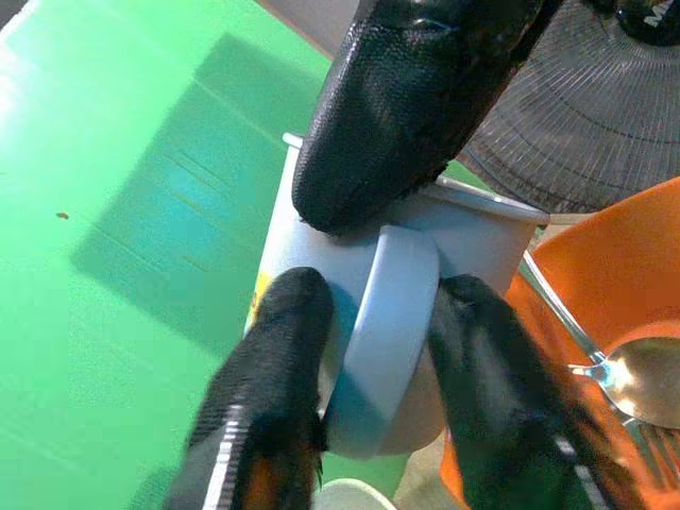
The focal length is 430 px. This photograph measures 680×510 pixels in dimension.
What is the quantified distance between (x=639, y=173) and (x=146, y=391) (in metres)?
0.50

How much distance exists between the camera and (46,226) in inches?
12.18

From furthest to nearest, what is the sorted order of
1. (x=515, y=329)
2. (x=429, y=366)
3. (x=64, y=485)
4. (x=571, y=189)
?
(x=571, y=189), (x=64, y=485), (x=429, y=366), (x=515, y=329)

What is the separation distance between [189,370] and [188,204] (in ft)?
0.41

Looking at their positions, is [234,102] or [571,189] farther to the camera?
[571,189]

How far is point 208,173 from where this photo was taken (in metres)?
0.33

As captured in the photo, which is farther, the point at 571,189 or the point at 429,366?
the point at 571,189

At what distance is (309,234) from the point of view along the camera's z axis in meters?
0.11

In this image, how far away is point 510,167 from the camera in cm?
46.7

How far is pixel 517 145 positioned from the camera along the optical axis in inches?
17.94

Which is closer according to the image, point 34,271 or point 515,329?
point 515,329

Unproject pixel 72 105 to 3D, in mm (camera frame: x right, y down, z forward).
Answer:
(-197, -110, 316)

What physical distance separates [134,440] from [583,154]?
18.89 inches

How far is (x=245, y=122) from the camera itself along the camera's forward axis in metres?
0.34

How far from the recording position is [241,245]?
0.33 metres

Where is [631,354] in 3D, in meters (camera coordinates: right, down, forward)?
(0.133, 0.045, 0.198)

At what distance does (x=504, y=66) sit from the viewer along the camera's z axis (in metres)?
0.07

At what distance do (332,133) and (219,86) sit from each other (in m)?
0.29

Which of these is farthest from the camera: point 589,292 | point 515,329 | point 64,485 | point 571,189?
point 571,189

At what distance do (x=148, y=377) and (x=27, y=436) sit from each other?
0.09 meters

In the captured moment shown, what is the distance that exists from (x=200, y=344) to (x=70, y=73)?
0.22 metres

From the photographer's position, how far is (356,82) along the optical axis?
7.2 centimetres

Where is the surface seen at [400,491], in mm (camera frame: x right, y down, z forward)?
(47, 191, 350)
